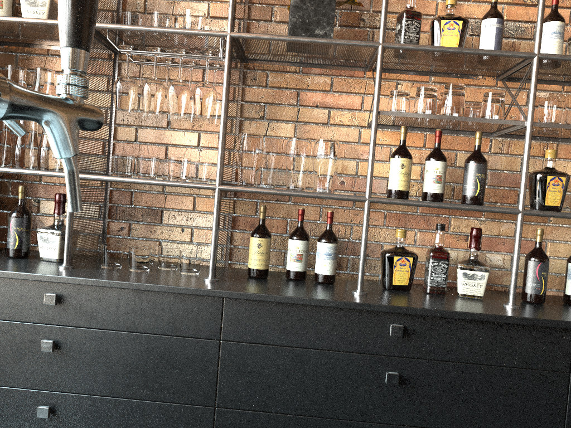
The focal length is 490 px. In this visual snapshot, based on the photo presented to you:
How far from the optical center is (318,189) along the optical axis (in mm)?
1916

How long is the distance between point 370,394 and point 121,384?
89 cm

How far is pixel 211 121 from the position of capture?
206 centimetres

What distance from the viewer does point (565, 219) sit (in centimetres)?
217

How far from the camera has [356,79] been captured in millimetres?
2182

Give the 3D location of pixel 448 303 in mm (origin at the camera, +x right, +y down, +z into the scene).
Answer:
(595, 328, 1811)

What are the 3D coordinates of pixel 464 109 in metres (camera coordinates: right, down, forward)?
(0.70, -0.41, 1.93)

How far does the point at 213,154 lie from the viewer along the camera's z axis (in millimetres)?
2221

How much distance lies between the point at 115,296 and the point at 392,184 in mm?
1134

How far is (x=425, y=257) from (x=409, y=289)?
27cm

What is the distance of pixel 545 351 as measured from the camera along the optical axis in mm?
1714

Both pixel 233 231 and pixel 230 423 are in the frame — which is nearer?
pixel 230 423

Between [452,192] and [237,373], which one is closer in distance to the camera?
[237,373]

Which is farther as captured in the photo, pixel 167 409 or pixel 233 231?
pixel 233 231

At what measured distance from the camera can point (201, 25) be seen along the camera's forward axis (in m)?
1.91

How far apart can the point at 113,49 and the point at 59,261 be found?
941mm

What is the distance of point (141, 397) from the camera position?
1.78 m

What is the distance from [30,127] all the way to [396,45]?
4.86 feet

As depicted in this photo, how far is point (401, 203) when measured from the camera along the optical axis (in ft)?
6.01

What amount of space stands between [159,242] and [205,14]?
100 centimetres

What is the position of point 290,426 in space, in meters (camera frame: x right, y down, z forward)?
(0.02, 0.76, 1.76)
